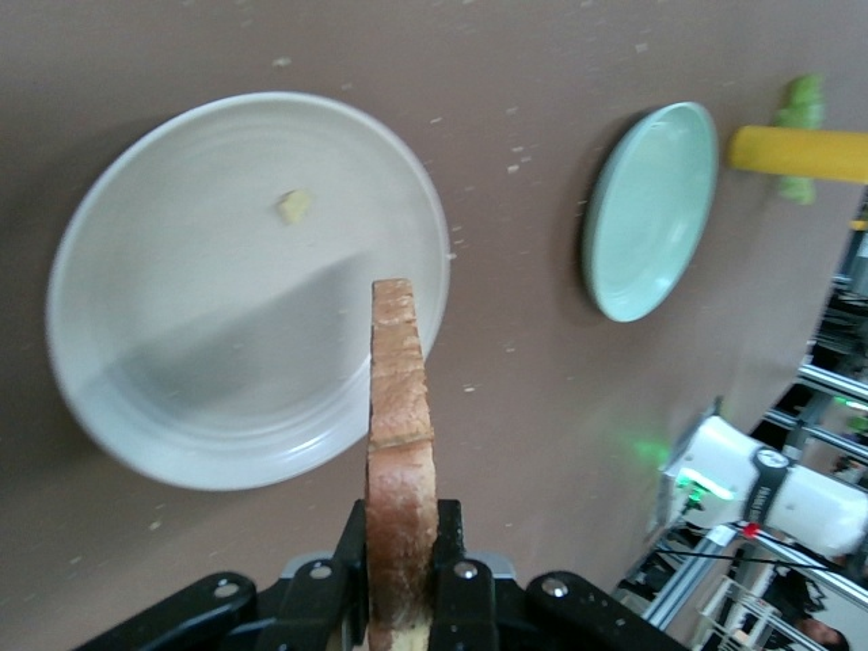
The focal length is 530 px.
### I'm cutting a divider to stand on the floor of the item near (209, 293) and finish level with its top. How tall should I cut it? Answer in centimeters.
1.5

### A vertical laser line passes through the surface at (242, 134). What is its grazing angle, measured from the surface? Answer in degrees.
61

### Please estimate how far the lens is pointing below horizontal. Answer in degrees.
42

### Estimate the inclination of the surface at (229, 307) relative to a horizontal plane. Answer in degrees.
3

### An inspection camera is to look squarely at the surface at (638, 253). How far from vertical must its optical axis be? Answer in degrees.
6

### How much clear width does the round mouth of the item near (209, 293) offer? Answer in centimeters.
19.0

